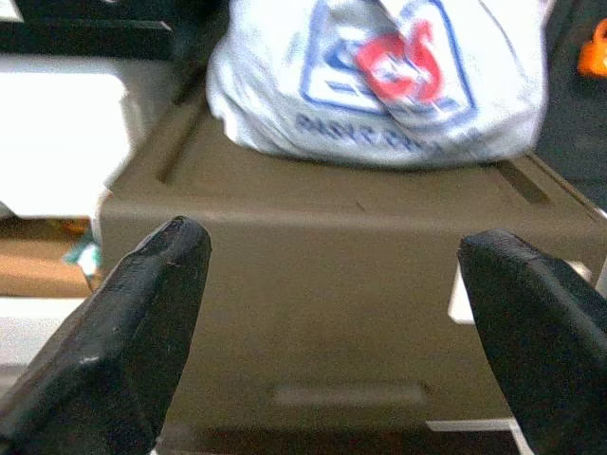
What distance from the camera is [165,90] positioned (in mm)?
409

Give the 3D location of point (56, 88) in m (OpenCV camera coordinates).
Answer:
(-0.226, -0.125, 0.352)

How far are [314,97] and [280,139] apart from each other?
0.047 m

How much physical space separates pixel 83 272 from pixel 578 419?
59.3 cm

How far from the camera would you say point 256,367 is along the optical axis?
0.300m

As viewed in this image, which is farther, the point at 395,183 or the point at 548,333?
the point at 395,183

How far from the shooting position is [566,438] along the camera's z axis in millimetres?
64

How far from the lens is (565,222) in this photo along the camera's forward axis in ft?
0.994

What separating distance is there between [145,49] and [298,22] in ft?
0.446

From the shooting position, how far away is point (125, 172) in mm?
297

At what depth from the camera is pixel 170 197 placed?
280 millimetres

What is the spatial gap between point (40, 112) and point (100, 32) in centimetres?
10.3

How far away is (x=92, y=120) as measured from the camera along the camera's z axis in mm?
366

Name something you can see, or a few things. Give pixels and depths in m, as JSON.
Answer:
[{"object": "olive-brown case", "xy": [313, 313], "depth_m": 0.285}, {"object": "white plastic bag", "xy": [380, 76], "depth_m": 0.301}]

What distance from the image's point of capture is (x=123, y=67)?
35.3 centimetres

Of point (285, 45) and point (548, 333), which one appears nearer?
point (548, 333)

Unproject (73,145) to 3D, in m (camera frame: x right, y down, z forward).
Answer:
(-0.227, -0.079, 0.380)

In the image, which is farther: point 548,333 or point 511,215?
point 511,215
